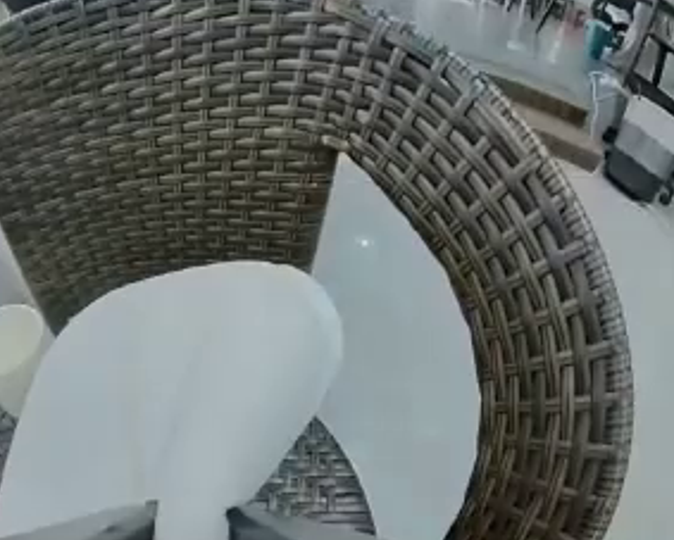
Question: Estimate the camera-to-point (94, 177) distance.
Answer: 215 millimeters

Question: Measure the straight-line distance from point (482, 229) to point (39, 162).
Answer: 288 millimeters

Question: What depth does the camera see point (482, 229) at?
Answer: 200 millimeters

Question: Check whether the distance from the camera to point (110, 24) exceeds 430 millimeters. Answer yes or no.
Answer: no

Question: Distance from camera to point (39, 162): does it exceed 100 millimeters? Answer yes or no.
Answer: yes

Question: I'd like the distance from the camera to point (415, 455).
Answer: 652 millimeters

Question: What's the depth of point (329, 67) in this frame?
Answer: 222 millimeters

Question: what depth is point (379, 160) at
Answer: 229 millimeters

